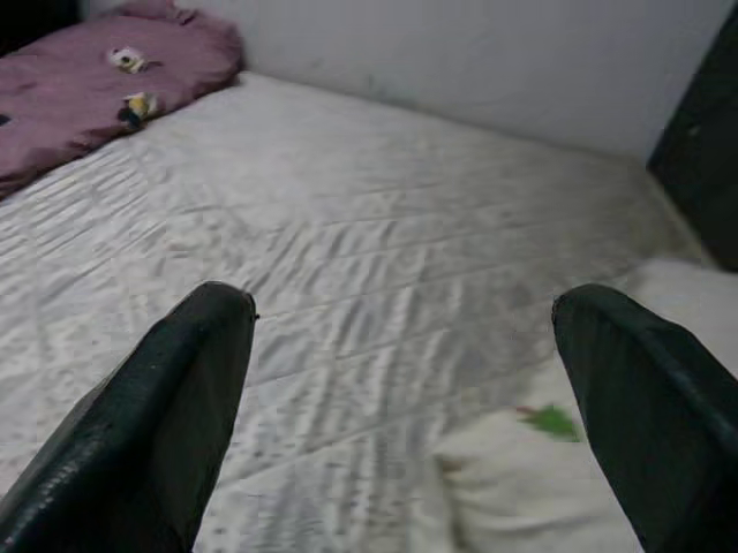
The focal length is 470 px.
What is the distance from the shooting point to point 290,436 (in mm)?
471

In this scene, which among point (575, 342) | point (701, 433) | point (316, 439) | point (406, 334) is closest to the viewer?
point (701, 433)

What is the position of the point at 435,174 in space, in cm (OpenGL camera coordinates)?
(14.8, 21.8, -105.0)

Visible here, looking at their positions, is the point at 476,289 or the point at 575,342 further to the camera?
the point at 476,289

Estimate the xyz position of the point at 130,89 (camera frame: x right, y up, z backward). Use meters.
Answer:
(-0.554, 0.426, -1.091)

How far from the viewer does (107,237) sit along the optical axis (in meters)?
0.683

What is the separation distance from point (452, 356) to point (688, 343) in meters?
0.542

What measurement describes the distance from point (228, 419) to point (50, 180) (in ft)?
2.886

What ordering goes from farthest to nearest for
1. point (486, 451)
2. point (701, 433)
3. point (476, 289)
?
point (476, 289) → point (486, 451) → point (701, 433)

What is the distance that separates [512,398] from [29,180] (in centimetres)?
80.9

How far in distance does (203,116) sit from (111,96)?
19.4 centimetres

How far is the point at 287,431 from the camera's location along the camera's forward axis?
0.475 m

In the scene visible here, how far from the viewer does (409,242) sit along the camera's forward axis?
2.639 feet

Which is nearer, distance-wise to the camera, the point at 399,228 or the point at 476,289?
the point at 476,289

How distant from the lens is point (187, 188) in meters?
0.831

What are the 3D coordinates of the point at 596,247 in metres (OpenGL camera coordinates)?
(0.436, 0.048, -0.898)

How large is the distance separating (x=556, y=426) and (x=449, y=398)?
0.582ft

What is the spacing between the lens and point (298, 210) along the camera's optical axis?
2.717 feet

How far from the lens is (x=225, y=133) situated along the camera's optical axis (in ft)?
3.422

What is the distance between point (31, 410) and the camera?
451 mm

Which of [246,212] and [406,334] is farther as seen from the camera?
[246,212]

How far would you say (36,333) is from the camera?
1.725 ft

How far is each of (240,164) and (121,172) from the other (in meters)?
0.213
